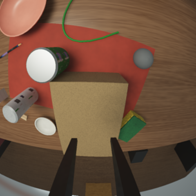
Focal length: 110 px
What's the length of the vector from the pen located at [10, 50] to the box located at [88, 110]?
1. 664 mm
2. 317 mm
2. 317 mm
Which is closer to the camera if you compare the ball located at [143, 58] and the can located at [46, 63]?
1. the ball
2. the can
2. the can
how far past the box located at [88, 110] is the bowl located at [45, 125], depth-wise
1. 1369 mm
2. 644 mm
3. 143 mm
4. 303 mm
3. 143 mm
